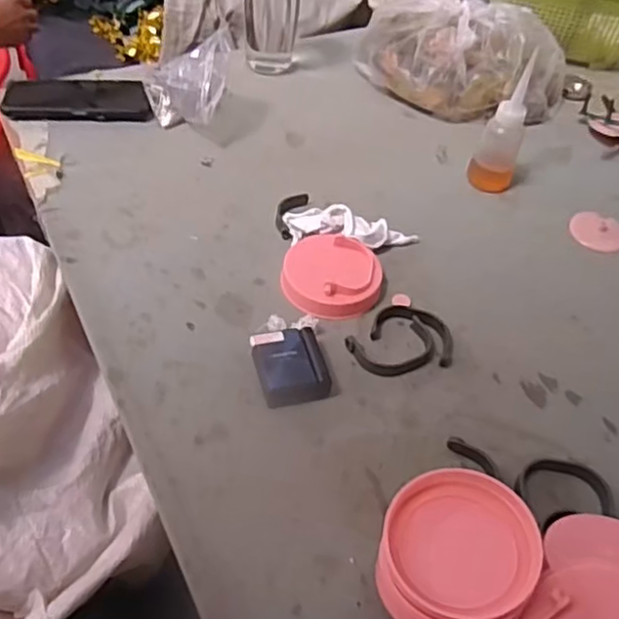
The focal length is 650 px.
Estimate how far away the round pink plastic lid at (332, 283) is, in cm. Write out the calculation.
Edges: (280, 277), (384, 277)
True span ~ 10.1 cm
Span in pixels = 384 - 280 = 104 px
Distance = focal length * true span / span in pixels = 650 * 10.1 / 104 = 63.1 cm
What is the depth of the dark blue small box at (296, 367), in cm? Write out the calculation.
Edges: (284, 327), (307, 404)
True span ~ 6.8 cm
Span in pixels = sqrt((307 - 284)**2 + (404 - 327)**2) = 80 px
Distance = focal length * true span / span in pixels = 650 * 6.8 / 80 = 55.2 cm
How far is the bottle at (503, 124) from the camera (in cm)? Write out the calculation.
Edges: (534, 50), (499, 194)
True span ~ 16.0 cm
Span in pixels = sqrt((534 - 499)**2 + (194 - 50)**2) = 148 px
Distance = focal length * true span / span in pixels = 650 * 16.0 / 148 = 70.3 cm
